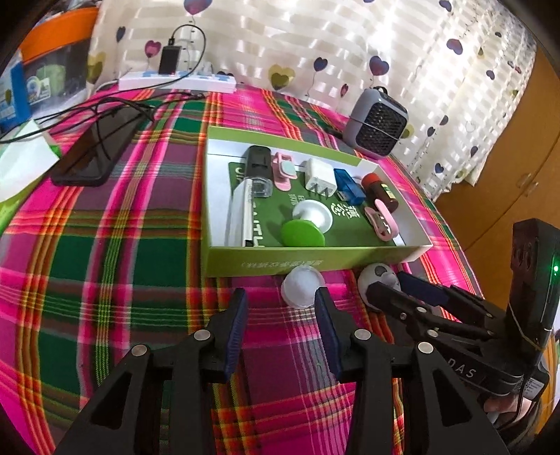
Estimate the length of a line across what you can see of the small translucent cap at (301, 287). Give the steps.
Real size ≈ 3.1 cm
Edge pixels: (289, 306), (314, 268)
Apparent size = √((314 − 289)² + (306 − 268)²) = 45 px
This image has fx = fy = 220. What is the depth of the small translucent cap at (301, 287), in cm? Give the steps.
Distance from the camera = focal length × real size ÷ apparent size = 220 × 3.1 ÷ 45 = 15.2 cm
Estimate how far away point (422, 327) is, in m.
0.102
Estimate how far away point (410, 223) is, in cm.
23.3
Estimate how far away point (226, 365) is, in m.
0.066
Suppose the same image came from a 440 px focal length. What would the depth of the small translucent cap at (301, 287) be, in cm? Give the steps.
Distance from the camera = focal length × real size ÷ apparent size = 440 × 3.1 ÷ 45 = 30.3 cm
